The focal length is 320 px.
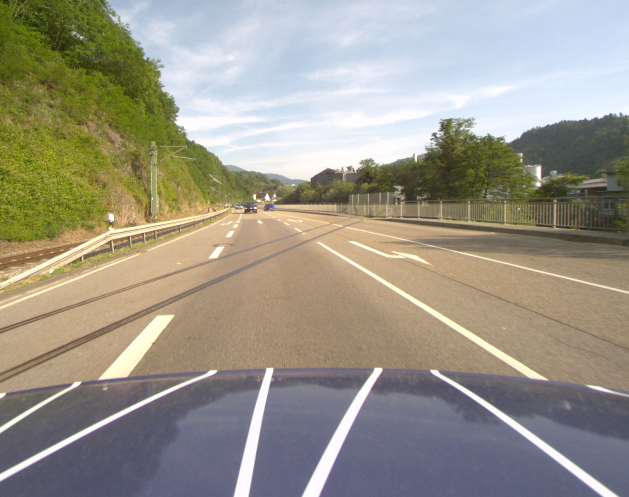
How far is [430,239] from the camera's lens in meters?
12.5

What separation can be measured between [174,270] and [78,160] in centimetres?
2066

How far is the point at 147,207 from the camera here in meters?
29.0

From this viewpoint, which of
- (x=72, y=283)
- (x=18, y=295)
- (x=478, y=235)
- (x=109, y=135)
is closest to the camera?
(x=18, y=295)

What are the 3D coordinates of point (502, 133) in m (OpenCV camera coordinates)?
(33.26, -21.10, 60.96)

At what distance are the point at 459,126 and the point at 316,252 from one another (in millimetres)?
66336

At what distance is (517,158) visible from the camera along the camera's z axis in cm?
5511

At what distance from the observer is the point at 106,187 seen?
854 inches

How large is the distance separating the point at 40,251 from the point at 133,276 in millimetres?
8423

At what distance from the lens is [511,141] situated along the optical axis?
59.5 metres

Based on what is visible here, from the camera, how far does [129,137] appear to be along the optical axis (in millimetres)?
29891

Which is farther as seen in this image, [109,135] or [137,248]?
[109,135]

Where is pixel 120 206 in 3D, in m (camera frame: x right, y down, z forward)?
(-15.30, -3.24, 23.12)

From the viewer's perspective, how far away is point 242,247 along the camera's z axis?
12394 millimetres

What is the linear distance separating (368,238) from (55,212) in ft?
53.4

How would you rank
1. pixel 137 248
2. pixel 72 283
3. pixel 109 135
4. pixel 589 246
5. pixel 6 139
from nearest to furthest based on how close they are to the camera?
pixel 72 283 < pixel 589 246 < pixel 137 248 < pixel 6 139 < pixel 109 135

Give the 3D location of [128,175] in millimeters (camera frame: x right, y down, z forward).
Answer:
(-17962, -6963, 28100)

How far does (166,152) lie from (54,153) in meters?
31.3

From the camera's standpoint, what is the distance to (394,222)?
21.3 m

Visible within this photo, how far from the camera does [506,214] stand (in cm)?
1587

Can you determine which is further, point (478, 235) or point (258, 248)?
point (478, 235)

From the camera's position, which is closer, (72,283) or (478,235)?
(72,283)

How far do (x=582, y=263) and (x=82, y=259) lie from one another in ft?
40.4
